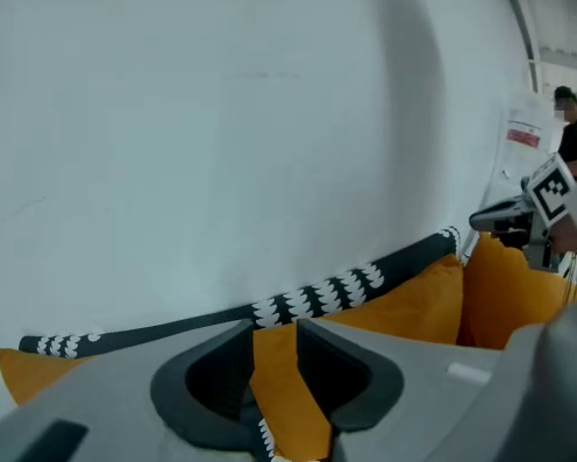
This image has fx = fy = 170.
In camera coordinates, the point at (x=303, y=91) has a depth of 20.6 cm.
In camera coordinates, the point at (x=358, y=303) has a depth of 36.6 cm.
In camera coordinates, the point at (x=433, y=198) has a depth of 44.0 cm.
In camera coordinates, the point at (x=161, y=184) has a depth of 18.9 cm.
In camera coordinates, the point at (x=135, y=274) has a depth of 21.9 cm.
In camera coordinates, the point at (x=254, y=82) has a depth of 18.0 cm.
